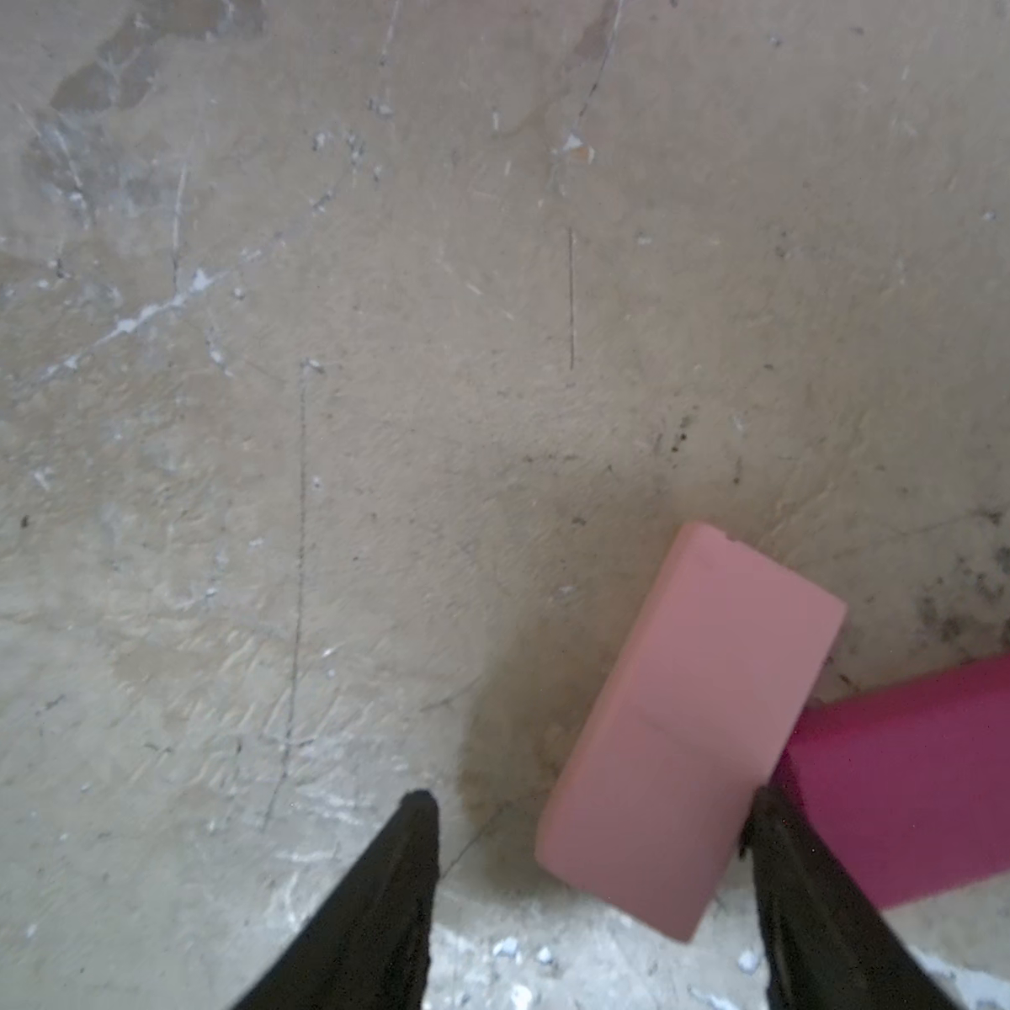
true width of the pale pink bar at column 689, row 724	3 centimetres.
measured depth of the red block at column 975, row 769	10 centimetres.
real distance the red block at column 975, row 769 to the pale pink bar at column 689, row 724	5 centimetres.
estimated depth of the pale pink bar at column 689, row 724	10 centimetres.
